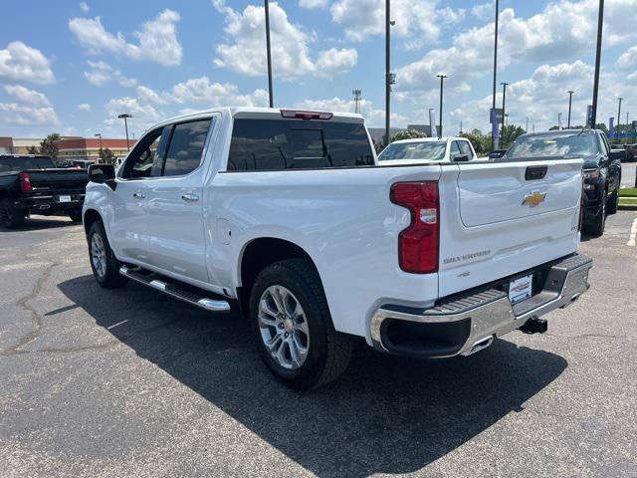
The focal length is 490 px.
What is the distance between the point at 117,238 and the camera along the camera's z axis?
223 inches

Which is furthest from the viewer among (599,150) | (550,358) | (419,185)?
(599,150)

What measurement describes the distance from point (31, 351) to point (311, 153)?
3065 mm

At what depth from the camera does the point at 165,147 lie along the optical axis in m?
4.76

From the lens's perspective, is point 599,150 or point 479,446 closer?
point 479,446

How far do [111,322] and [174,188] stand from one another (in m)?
1.75

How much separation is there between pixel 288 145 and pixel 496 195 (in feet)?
6.95

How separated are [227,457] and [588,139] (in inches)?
387

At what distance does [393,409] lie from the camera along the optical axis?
317 cm

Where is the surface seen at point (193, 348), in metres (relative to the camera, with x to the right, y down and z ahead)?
(-1.09, 0.95, 4.30)

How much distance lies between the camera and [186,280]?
14.9ft

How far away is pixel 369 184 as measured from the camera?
2641mm

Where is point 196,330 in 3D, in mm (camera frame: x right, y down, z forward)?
(-1180, 881, 4762)

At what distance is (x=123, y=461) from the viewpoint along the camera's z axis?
8.96ft

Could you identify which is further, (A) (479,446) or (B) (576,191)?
(B) (576,191)

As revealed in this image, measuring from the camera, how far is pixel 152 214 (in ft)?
15.7

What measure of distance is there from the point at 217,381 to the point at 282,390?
51 cm

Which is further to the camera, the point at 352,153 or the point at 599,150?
the point at 599,150

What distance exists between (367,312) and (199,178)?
2.01 m

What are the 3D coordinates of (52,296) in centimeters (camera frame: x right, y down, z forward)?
(-336, 72, 621)

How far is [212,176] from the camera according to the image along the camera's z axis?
155 inches

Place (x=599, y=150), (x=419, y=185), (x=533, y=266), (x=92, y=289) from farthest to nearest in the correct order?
(x=599, y=150) → (x=92, y=289) → (x=533, y=266) → (x=419, y=185)

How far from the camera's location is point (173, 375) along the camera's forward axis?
378cm
